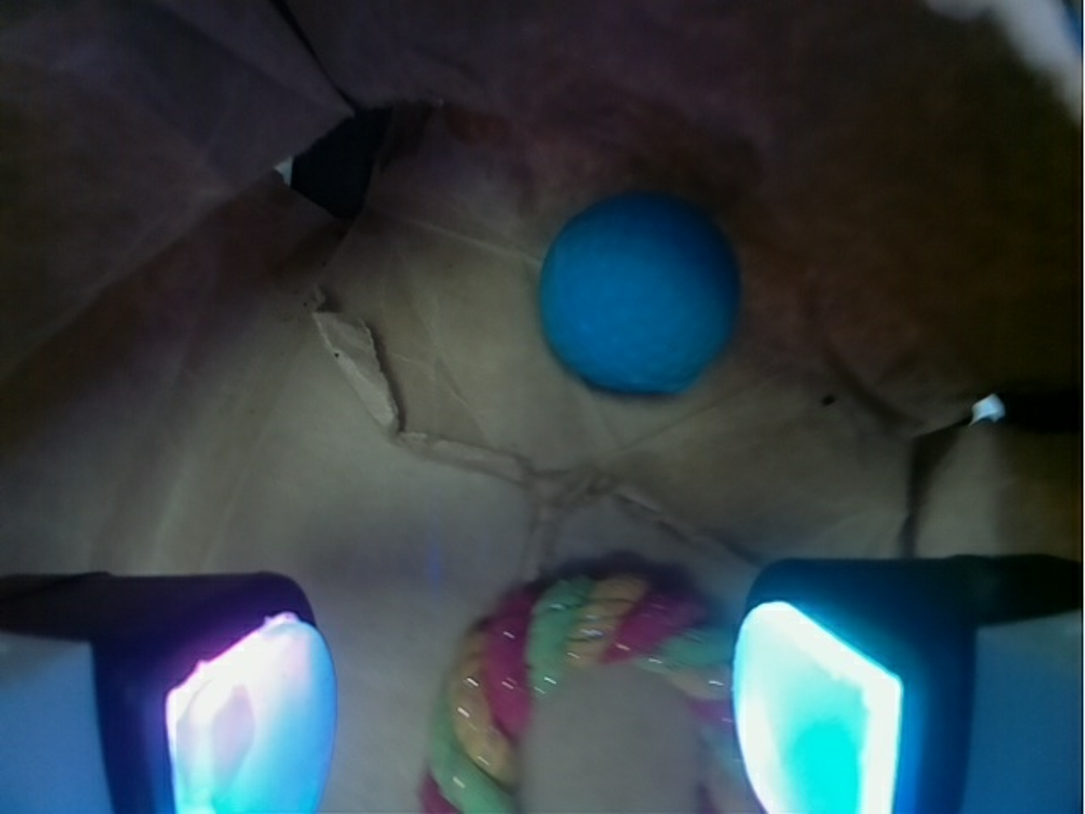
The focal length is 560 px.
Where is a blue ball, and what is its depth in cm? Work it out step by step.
Pixel: (641, 292)
Edge pixels: (639, 192), (639, 394)
Size in pixels = 394 - 192 = 202 px
Actual size ≈ 3.9 cm
Depth = focal length · actual size / size in pixels = 560 · 3.9 / 202 = 10.8 cm
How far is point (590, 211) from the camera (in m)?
0.109
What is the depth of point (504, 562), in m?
0.119
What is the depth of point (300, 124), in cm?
7.4
